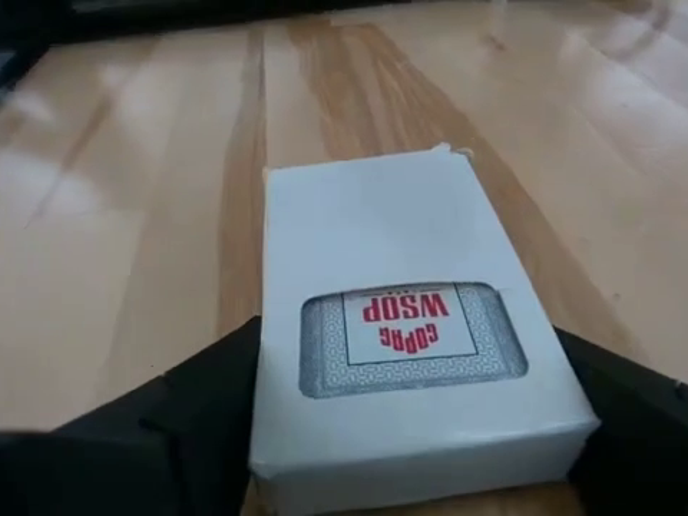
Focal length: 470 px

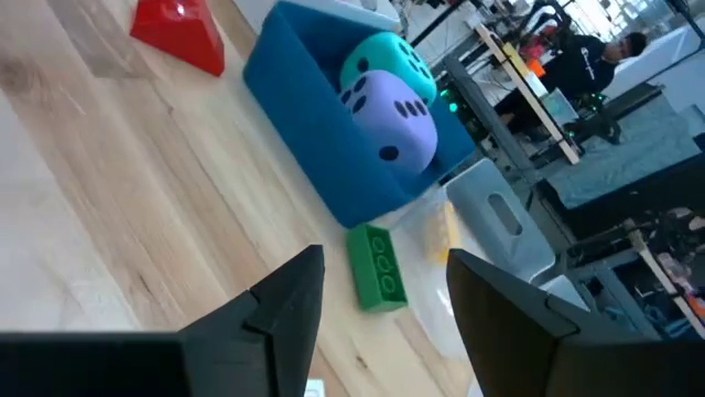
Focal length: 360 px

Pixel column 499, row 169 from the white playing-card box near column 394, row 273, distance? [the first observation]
about 9.2 centimeters
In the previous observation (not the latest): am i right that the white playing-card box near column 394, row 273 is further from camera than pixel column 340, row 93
no
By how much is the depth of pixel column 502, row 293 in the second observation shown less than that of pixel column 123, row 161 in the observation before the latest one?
12.7 centimeters
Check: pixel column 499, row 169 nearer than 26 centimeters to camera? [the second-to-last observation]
yes
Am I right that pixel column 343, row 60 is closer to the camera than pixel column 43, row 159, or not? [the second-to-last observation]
no
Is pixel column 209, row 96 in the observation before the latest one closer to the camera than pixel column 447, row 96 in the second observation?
yes
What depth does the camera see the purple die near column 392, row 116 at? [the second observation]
about 28.0 centimeters
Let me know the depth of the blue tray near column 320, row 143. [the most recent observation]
about 27.8 centimeters
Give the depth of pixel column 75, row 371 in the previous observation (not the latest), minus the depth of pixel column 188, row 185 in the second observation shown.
-9.3 centimeters
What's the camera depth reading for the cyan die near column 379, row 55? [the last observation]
about 37.7 centimeters
